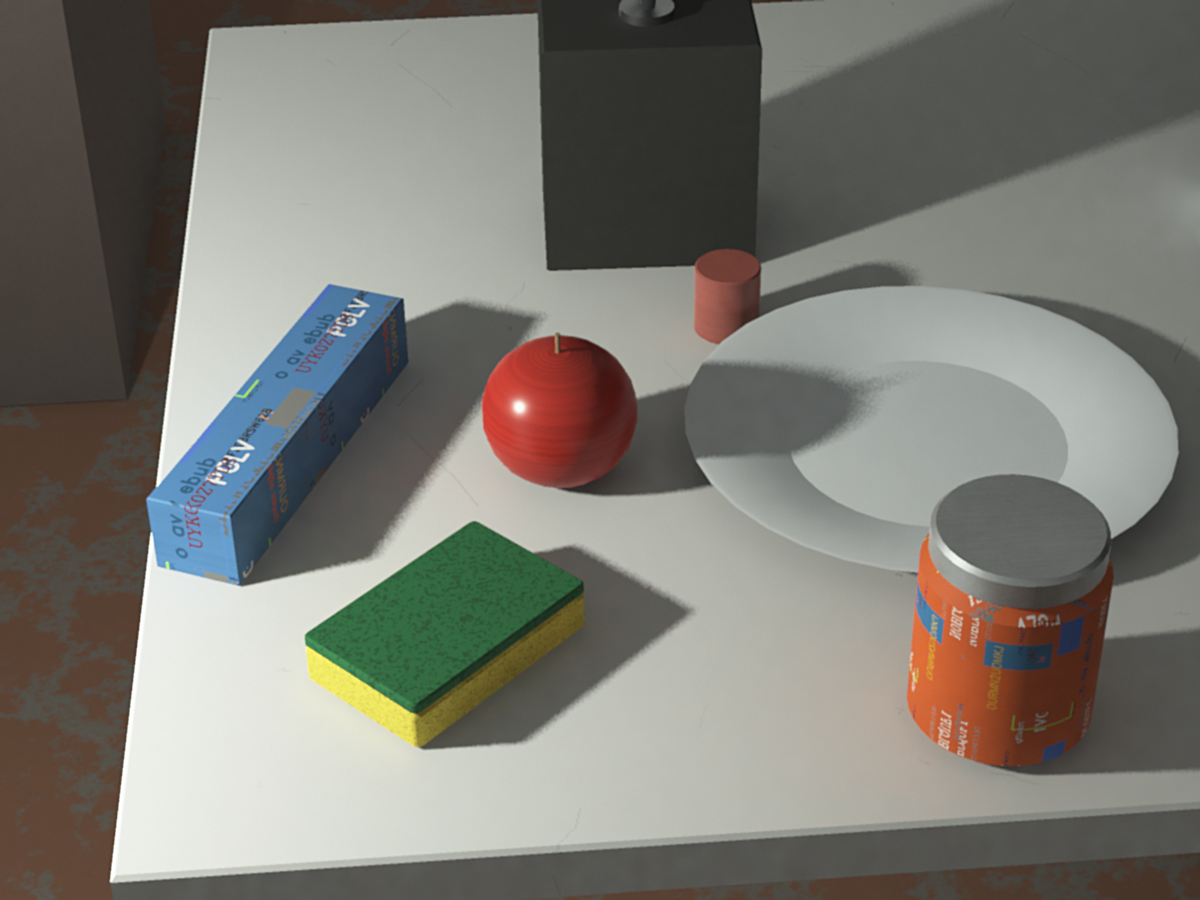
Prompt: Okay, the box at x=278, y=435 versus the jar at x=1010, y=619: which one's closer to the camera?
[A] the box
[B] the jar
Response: [B] the jar

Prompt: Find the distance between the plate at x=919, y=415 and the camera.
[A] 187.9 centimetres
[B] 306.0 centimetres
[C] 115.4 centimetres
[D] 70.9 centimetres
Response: [C] 115.4 centimetres

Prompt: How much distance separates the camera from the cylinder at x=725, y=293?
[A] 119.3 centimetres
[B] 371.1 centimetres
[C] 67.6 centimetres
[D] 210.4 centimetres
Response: [A] 119.3 centimetres

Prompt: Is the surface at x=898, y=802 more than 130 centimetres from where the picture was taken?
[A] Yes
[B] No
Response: [B] No

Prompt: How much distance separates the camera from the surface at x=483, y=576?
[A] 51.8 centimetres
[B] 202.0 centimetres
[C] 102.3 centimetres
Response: [C] 102.3 centimetres

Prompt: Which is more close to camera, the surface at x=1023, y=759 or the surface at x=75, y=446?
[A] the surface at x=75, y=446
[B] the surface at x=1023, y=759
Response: [B] the surface at x=1023, y=759

